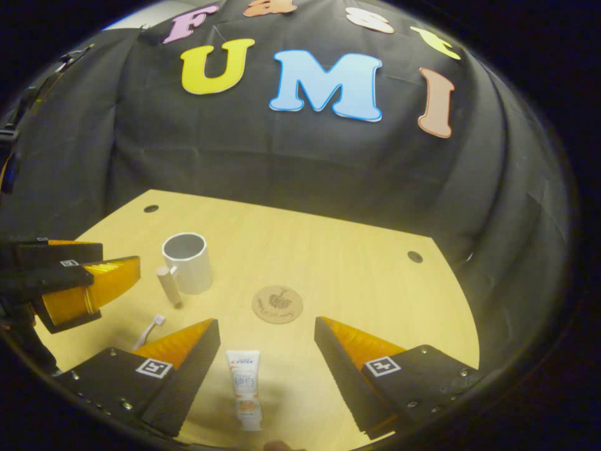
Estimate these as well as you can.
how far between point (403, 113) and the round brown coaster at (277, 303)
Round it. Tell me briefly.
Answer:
Measured in 3D, the distance from point (403, 113) to the round brown coaster at (277, 303) is 28 in.
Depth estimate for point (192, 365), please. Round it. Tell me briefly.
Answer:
Point (192, 365) sits 3 in from the camera.
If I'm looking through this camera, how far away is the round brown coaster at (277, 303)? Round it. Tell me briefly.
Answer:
In camera coordinates, the round brown coaster at (277, 303) has a depth of 13 in.
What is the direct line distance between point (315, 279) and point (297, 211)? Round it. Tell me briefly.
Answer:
The estimated distance from point (297, 211) to point (315, 279) is 15 in.
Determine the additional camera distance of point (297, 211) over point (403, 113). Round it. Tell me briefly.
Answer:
Behind point (403, 113), at a greater camera distance, sits point (297, 211), by 10 in.
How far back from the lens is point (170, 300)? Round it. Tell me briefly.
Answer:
From the lens, point (170, 300) is about 10 in away.
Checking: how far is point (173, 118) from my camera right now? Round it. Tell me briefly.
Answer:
In camera coordinates, point (173, 118) has a depth of 23 in.
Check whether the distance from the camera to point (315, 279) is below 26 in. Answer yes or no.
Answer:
yes
